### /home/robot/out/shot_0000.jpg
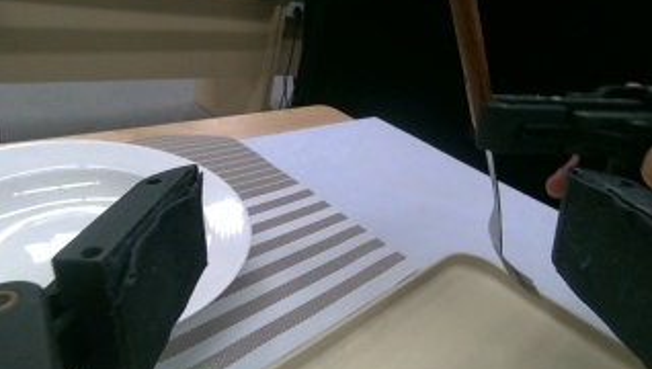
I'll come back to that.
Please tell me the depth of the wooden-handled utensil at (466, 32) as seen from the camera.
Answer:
8.3 in, roughly.
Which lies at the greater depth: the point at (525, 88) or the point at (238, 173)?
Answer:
I'd go with the point at (525, 88).
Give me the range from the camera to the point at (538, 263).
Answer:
Close to 16.6 in.
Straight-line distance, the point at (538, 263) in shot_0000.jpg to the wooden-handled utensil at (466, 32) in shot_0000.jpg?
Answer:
About 11.4 in apart.
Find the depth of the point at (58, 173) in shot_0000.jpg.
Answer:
13.0 in, roughly.
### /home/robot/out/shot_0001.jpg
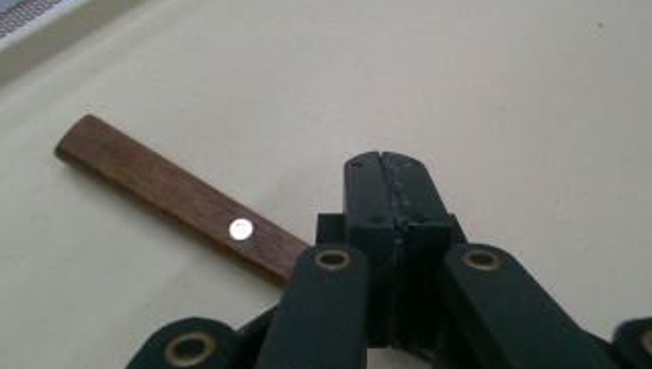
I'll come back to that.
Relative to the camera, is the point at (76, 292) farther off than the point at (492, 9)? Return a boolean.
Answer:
false
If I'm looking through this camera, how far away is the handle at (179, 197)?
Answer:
5.0 in.
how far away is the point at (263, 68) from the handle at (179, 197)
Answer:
Estimated: 2.3 in.
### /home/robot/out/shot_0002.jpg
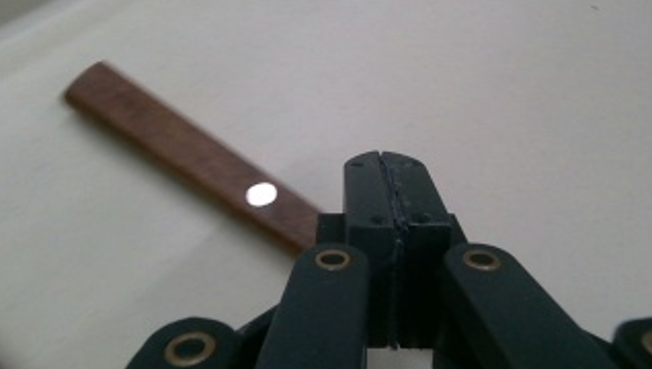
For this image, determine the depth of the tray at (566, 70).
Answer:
The depth is 6.8 in.
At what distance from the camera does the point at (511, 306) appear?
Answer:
Around 2.4 in.
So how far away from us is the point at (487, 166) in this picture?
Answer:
Depth: 5.7 in.
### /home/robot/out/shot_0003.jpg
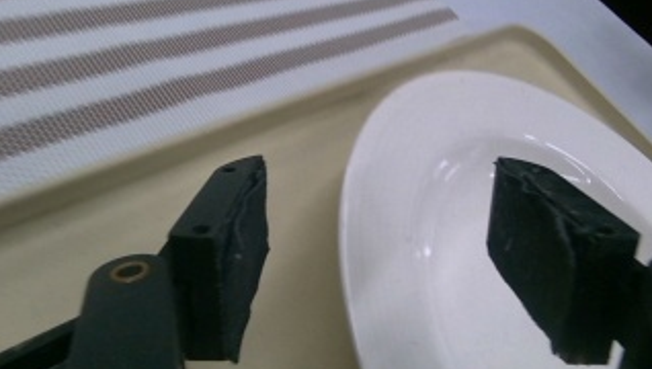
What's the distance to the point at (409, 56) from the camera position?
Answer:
The camera is 10.1 in from the point at (409, 56).
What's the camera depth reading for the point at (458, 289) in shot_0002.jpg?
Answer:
Its depth is about 2.7 in.
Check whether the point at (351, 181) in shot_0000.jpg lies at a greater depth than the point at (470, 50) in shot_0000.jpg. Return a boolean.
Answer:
true
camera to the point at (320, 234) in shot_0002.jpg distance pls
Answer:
That's 3.5 in.
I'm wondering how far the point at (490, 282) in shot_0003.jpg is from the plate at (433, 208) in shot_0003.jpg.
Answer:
approx 1.5 in
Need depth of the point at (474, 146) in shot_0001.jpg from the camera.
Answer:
5.9 in, roughly.
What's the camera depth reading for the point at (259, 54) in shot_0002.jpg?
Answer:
Around 5.8 in.
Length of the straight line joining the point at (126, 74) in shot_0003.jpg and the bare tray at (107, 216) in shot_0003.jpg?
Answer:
Looks like 2.5 in.
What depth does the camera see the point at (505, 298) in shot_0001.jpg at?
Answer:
About 2.5 in from the camera.
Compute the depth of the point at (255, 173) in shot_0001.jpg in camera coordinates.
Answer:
Depth: 5.5 in.
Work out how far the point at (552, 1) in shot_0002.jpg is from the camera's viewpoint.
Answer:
7.5 in from the camera.
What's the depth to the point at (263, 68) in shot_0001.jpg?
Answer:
The depth is 6.2 in.
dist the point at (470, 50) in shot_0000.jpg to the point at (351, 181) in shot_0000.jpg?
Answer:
Straight line: 11.0 in.
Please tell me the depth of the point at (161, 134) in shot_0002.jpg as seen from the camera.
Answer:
It's roughly 4.8 in from the lens.
